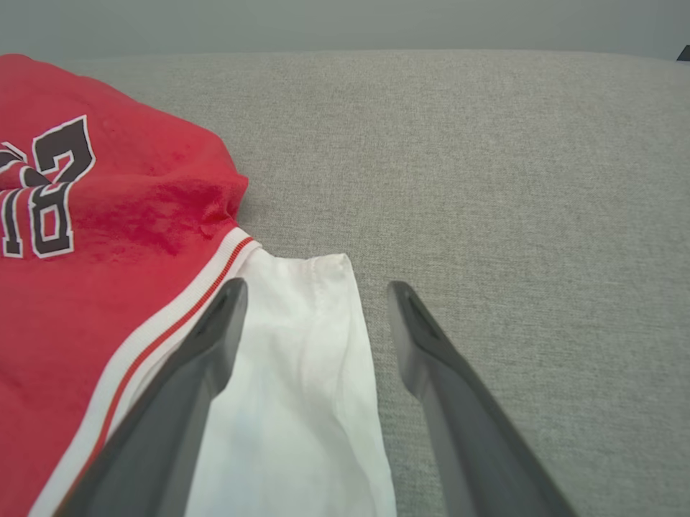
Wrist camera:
Depth-wise, the spot at pixel (474,388) or the garment at (305,345): which comes first?

the spot at pixel (474,388)

Depth-wise, the spot at pixel (388,70) or the spot at pixel (96,372): which comes first?

the spot at pixel (96,372)

Depth-wise, the spot at pixel (510,217) or the spot at pixel (439,385): which comes first?

the spot at pixel (439,385)

what is distance of the spot at pixel (306,163) to the camera

21.9 cm

camera to the spot at pixel (368,137) distance pls

23.5 cm

Find the distance between the garment at (305,345) and the spot at pixel (439,385).

7.9 cm

